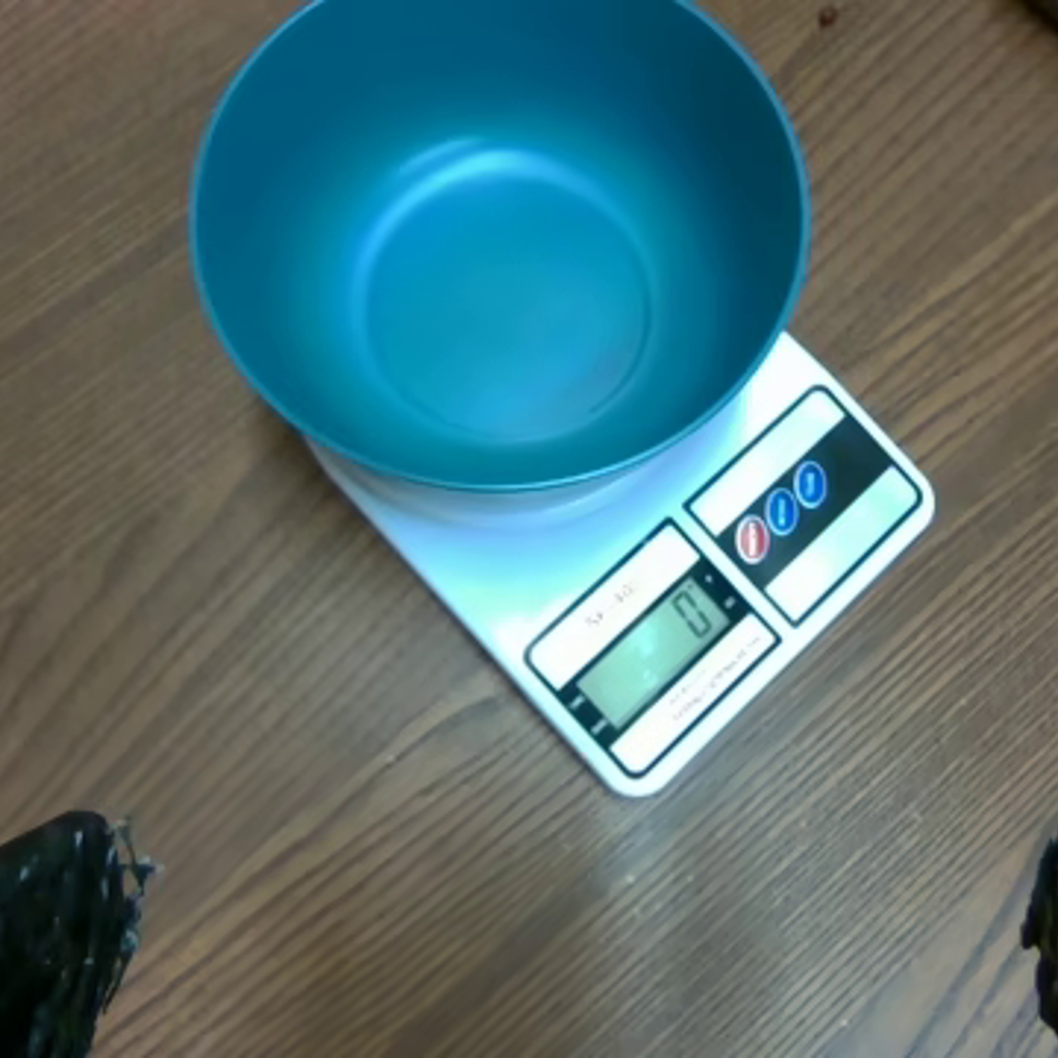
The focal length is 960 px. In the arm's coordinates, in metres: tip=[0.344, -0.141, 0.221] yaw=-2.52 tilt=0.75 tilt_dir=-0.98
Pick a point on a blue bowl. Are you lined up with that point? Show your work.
Blue bowl: at (501, 210)
Spot straight below the gripper: (566, 834)
Error right in the picture ~ -0.025 m
Error up in the picture ~ 0.202 m
Picture right, in the arm's axes = (cos(yaw), sin(yaw)) = (cos(-2.52), sin(-2.52)) = (-0.813, -0.582)
Picture up, in the arm's axes = (-sin(yaw), cos(yaw)) = (0.582, -0.813)
Move = error right * picture right + error up * picture up = -0.025 * (-0.813, -0.582) + 0.202 * (0.582, -0.813) = (0.138, -0.150) m
New position = tip + move = (0.344, -0.141) + (0.138, -0.150) = (0.482, -0.291) m
Length of the move = sqrt(0.138**2 + (-0.150)**2) = 0.204 m
Lined up (within 0.02 m)? 0.204 >= 0.02, so no
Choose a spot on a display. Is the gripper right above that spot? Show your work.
Display: at (662, 645)
Spot straight below the gripper: (566, 834)
Error right in the picture ~ 0.031 m
Error up in the picture ~ 0.059 m
Picture right, in the arm's axes = (cos(yaw), sin(yaw)) = (cos(-2.52), sin(-2.52)) = (-0.813, -0.582)
Picture up, in the arm's axes = (-sin(yaw), cos(yaw)) = (0.582, -0.813)
Move = error right * picture right + error up * picture up = 0.031 * (-0.813, -0.582) + 0.059 * (0.582, -0.813) = (0.009, -0.066) m
New position = tip + move = (0.344, -0.141) + (0.009, -0.066) = (0.353, -0.207) m
Length of the move = sqrt(0.009**2 + (-0.066)**2) = 0.067 m
Lined up (within 0.02 m)? 0.067 >= 0.02, so no
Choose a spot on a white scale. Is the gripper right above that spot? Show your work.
White scale: at (642, 586)
Spot straight below the gripper: (566, 834)
Error right in the picture ~ 0.024 m
Error up in the picture ~ 0.078 m
Picture right, in the arm's axes = (cos(yaw), sin(yaw)) = (cos(-2.52), sin(-2.52)) = (-0.813, -0.582)
Picture up, in the arm's axes = (-sin(yaw), cos(yaw)) = (0.582, -0.813)
Move = error right * picture right + error up * picture up = 0.024 * (-0.813, -0.582) + 0.078 * (0.582, -0.813) = (0.026, -0.077) m
New position = tip + move = (0.344, -0.141) + (0.026, -0.077) = (0.370, -0.218) m
Length of the move = sqrt(0.026**2 + (-0.077)**2) = 0.081 m
Lined up (within 0.02 m)? 0.081 >= 0.02, so no
